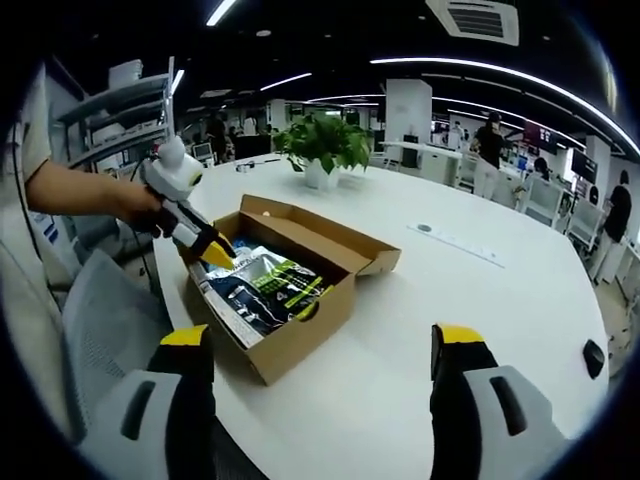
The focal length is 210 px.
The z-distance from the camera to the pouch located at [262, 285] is 267 millimeters.
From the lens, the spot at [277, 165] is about 1307 millimeters away.
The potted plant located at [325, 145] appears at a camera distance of 688 millimeters.
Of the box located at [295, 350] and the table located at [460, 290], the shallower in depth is the box.
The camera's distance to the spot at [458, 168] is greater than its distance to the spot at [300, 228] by 1998 millimeters.
